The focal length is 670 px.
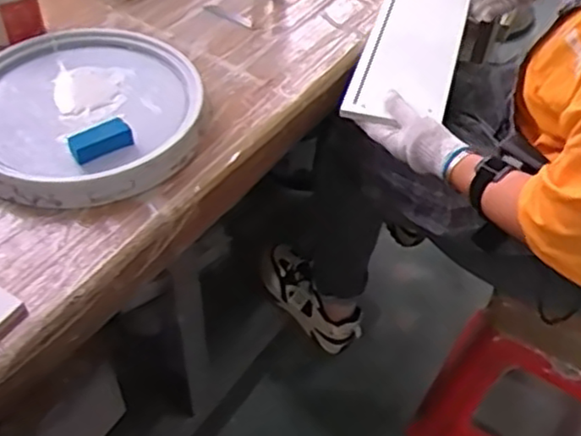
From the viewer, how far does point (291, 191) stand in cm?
178.5

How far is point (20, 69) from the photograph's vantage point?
34.00 inches

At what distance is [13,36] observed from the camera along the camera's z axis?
2.945 ft

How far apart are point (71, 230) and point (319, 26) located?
0.488 meters

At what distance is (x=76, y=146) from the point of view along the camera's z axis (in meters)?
0.753

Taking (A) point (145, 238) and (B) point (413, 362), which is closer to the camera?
(A) point (145, 238)

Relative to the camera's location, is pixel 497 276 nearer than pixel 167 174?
No

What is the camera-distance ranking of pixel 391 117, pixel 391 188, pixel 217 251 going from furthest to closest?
pixel 217 251, pixel 391 188, pixel 391 117

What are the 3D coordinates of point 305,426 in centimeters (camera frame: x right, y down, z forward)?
(3.2, 44.3, 143.6)

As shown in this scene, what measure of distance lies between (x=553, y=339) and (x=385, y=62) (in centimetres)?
50.4

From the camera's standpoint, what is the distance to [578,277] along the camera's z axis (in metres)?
0.680

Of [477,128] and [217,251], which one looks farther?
[217,251]

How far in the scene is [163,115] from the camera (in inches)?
31.85

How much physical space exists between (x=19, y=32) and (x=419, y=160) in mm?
554

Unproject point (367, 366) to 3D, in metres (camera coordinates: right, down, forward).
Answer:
(0.167, 0.321, 1.462)

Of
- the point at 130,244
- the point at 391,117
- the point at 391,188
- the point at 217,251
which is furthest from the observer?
the point at 217,251

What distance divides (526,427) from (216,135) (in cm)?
108.9

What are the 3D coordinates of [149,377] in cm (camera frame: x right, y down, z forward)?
(-28.5, 32.1, 135.8)

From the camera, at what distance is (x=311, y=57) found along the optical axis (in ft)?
3.169

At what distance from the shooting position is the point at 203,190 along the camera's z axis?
78.0 centimetres

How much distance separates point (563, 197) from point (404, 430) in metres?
0.861

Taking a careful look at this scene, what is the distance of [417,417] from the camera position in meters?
1.384

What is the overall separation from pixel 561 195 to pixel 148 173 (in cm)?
43.8
